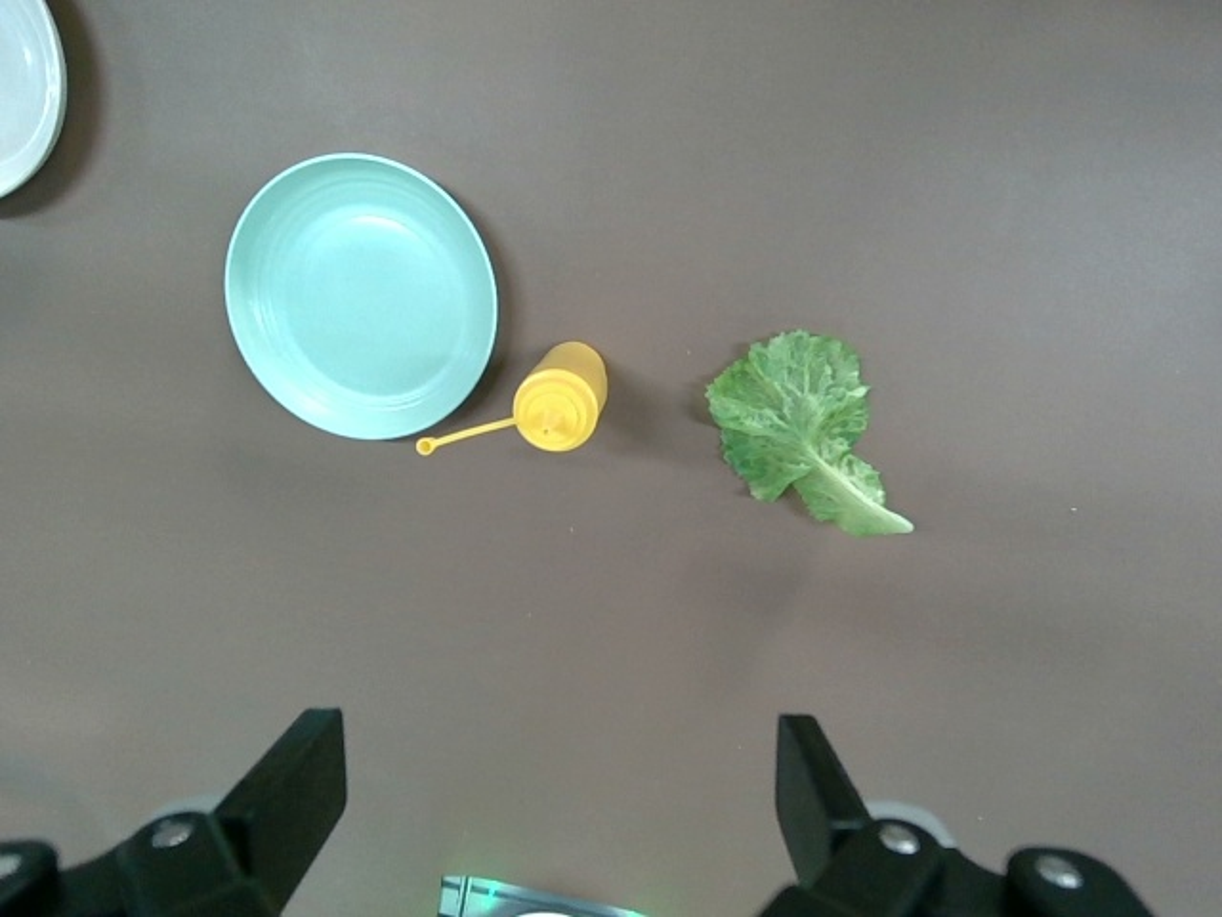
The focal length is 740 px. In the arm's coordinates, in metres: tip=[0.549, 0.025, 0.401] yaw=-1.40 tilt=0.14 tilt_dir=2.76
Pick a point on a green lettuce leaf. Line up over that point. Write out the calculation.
Green lettuce leaf: pixel (787, 405)
Spot straight below the gripper: (636, 413)
Error right in the picture ≈ 0.109 m
Error up in the picture ≈ 0.009 m
Picture right, in the arm's axes = (cos(yaw), sin(yaw)) = (cos(-1.40), sin(-1.40)) = (0.170, -0.985)
Picture up, in the arm's axes = (-sin(yaw), cos(yaw)) = (0.985, 0.170)
Move = error right · picture right + error up · picture up = 0.109 · (0.170, -0.985) + 0.009 · (0.985, 0.170) = (0.027, -0.106) m
Goal = tip + move = (0.549, 0.025) + (0.027, -0.106) = (0.576, -0.081) m
Length of the move = √(0.027² + (-0.106)²) = 0.109 m
Already lined up (within 0.02 m)? 0.109 ≥ 0.02, so no
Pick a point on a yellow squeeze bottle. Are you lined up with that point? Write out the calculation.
Yellow squeeze bottle: pixel (562, 396)
Spot straight below the gripper: (636, 413)
Error right in the picture ≈ -0.035 m
Error up in the picture ≈ 0.036 m
Picture right, in the arm's axes = (cos(yaw), sin(yaw)) = (cos(-1.40), sin(-1.40)) = (0.170, -0.985)
Picture up, in the arm's axes = (-sin(yaw), cos(yaw)) = (0.985, 0.170)
Move = error right · picture right + error up · picture up = -0.035 · (0.170, -0.985) + 0.036 · (0.985, 0.170) = (0.030, 0.041) m
Goal = tip + move = (0.549, 0.025) + (0.030, 0.041) = (0.579, 0.066) m
Length of the move = √(0.030² + 0.041²) = 0.051 m
Lined up (within 0.02 m)? 0.051 ≥ 0.02, so no
